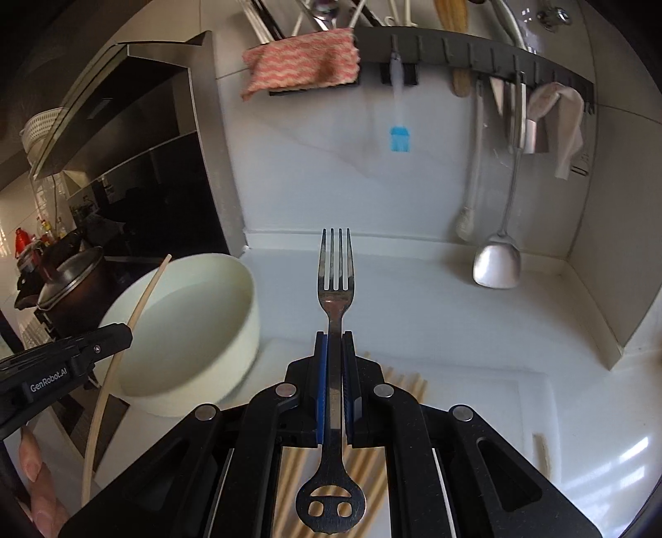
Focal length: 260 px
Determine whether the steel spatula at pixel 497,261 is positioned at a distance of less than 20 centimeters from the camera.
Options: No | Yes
No
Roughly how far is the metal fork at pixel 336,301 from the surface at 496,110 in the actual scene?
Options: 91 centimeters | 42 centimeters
42 centimeters
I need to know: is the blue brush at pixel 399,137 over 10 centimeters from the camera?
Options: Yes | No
Yes
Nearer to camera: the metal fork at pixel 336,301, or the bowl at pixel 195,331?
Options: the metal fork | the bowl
the metal fork
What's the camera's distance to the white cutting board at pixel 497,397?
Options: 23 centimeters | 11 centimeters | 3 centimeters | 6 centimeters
23 centimeters
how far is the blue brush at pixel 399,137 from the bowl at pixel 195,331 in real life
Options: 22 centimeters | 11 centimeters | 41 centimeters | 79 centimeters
41 centimeters
